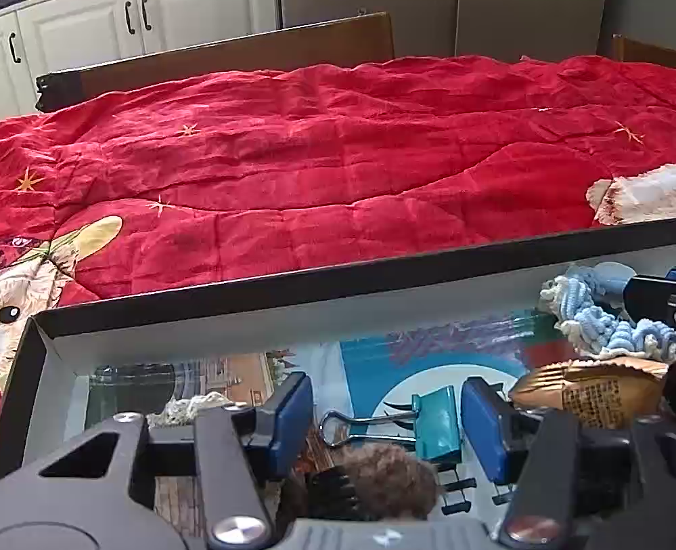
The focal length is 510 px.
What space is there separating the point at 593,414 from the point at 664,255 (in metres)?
0.118

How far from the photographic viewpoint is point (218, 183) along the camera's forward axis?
315 millimetres

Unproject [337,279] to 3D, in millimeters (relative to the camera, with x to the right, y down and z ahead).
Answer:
(0, 2, 194)

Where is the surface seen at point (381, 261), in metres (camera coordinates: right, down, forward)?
(0.017, -0.005, 0.194)

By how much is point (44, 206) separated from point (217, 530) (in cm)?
31.9

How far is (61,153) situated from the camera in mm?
351

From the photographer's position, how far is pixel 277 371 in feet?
0.635

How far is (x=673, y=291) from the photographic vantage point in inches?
5.73

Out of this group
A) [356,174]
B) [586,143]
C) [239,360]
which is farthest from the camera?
[586,143]

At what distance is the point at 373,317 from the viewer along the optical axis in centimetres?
20.1

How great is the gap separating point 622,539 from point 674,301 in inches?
4.80

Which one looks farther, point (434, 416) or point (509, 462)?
point (434, 416)

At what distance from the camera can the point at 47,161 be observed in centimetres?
34.6

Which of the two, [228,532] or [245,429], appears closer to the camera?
[228,532]

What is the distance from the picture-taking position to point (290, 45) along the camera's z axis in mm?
561

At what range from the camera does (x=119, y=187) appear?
32.0cm

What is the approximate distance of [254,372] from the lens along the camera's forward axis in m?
0.193

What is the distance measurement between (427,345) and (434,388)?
0.020 m

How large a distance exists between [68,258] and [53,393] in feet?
0.385

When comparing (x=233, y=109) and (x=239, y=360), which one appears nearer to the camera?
(x=239, y=360)

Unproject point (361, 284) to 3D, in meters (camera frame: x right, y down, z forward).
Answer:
(0.009, 0.004, 0.196)

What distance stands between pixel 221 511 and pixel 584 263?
0.629 feet

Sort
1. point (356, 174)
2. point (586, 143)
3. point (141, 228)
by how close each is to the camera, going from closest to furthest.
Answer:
point (141, 228) → point (356, 174) → point (586, 143)
